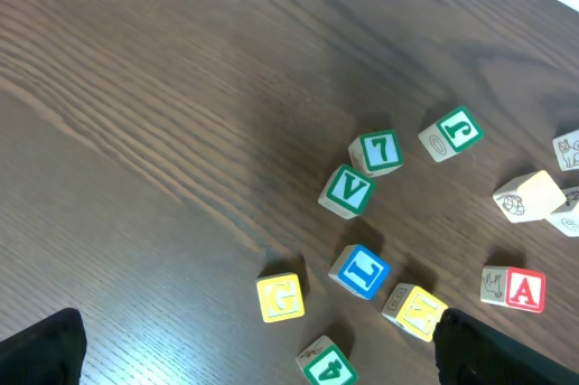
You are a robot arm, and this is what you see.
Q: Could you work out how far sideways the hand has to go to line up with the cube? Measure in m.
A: 0.201 m to the right
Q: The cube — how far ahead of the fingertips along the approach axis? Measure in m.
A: Approximately 0.141 m
